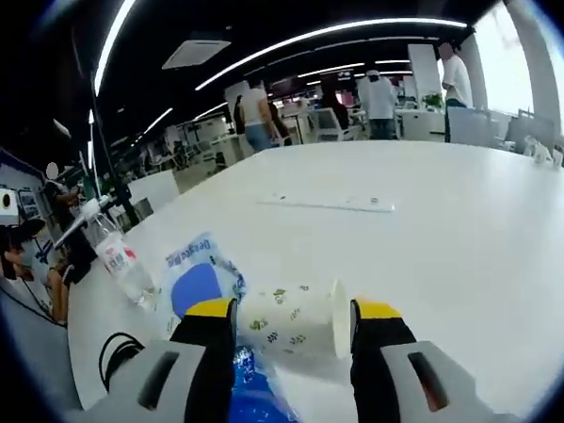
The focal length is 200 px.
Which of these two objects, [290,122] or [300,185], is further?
[290,122]

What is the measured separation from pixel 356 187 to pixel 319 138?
249.6cm

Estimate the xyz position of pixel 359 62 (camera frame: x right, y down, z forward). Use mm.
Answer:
(1976, -3950, 3856)

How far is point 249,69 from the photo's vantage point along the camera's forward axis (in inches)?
182.29

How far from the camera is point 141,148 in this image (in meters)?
4.274

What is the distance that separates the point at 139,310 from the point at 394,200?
18.82 inches

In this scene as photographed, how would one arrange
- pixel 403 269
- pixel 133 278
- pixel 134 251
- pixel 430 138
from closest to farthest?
1. pixel 403 269
2. pixel 133 278
3. pixel 134 251
4. pixel 430 138

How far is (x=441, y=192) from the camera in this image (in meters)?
0.300

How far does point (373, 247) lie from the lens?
240 mm

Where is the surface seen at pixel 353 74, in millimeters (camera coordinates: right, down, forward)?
(1119, -2206, 2488)

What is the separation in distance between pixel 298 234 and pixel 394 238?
147mm

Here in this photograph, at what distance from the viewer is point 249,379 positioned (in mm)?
120

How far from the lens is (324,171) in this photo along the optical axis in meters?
0.541

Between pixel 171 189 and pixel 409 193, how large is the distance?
7.111ft

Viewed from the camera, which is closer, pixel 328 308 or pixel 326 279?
pixel 328 308

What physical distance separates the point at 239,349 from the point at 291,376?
5.6cm

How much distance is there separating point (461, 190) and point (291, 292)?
402mm

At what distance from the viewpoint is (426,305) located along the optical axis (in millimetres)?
142

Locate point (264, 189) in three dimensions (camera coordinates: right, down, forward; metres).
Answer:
(-0.048, -0.058, 0.531)

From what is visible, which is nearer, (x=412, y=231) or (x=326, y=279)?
(x=326, y=279)

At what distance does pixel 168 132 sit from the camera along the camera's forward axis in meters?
4.620

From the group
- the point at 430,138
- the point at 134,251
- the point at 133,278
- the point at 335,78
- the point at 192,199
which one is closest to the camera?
the point at 133,278

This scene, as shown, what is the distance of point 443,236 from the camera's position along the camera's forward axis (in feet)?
0.683
